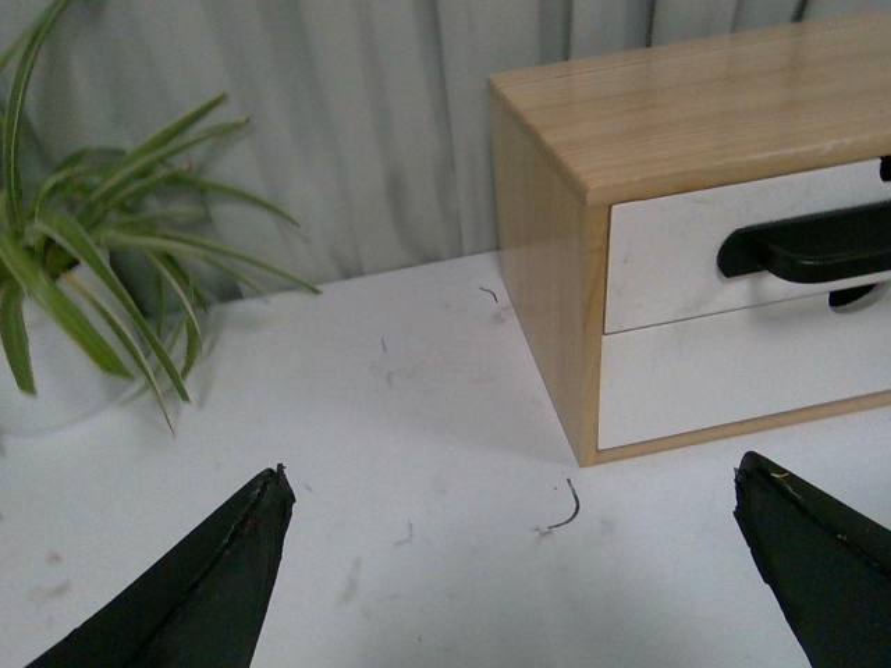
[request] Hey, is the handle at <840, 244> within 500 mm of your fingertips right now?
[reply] yes
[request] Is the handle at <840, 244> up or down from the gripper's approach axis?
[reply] down
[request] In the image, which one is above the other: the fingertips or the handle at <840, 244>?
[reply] the handle at <840, 244>
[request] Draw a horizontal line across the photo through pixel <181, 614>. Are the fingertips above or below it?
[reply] above
